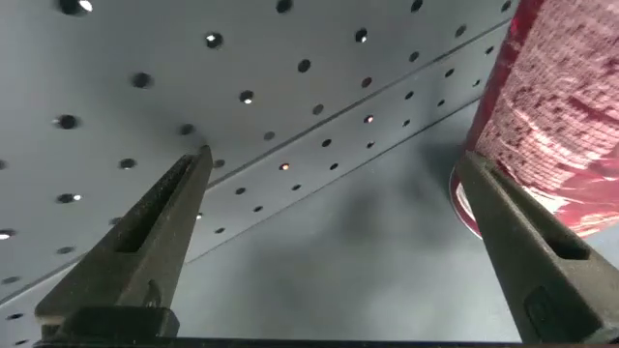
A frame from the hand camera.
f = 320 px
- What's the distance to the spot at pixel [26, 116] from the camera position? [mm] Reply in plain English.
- Looking through the camera, the spot at pixel [26, 116] is about 87 millimetres away.
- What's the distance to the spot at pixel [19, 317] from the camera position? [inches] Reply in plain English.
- From the lens, the spot at pixel [19, 317] is about 5.9 inches away.
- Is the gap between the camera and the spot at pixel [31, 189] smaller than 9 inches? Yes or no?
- yes
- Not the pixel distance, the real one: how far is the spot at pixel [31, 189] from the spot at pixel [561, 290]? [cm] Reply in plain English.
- The straight-line distance between the spot at pixel [31, 189] and the spot at pixel [561, 290] is 15.7 centimetres.
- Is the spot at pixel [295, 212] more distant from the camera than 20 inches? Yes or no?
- no
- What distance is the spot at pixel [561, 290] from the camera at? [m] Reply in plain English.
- The range from the camera to the spot at pixel [561, 290] is 0.074 metres.
